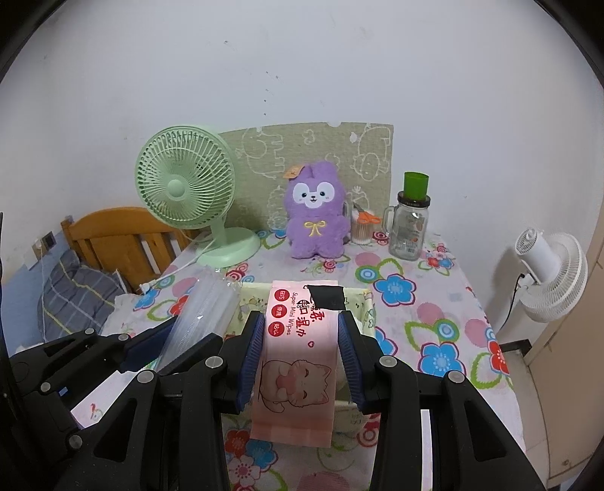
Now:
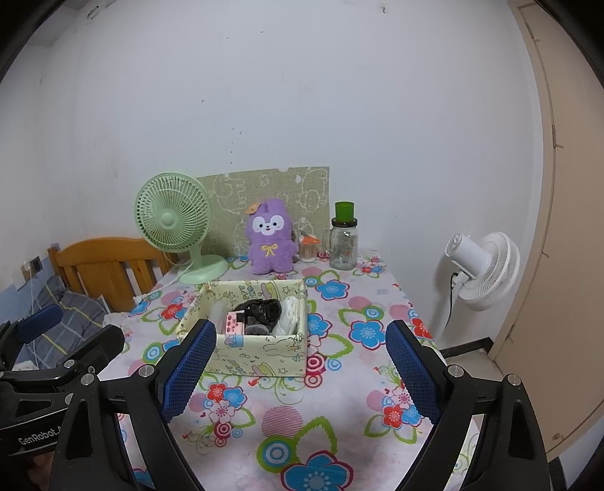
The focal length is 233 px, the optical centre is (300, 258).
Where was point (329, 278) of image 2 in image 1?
[390, 272]
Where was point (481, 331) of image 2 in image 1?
[523, 332]
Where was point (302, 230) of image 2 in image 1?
[356, 202]
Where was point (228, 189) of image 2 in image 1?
[262, 146]
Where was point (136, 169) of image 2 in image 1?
[148, 128]
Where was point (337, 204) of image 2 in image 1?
[406, 175]
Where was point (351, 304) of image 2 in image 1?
[420, 316]
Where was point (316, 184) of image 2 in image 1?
[376, 146]
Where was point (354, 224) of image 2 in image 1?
[426, 203]
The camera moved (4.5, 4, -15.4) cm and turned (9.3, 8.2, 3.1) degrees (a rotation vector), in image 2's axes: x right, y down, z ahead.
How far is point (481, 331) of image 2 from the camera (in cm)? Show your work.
Match in image 1: (523, 332)
Lens distortion: too large to triangulate
Estimated depth ≈ 100.3 cm
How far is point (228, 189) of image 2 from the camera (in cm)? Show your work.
Match in image 1: (262, 146)
Lens distortion: too large to triangulate
Estimated depth ≈ 69.5 cm
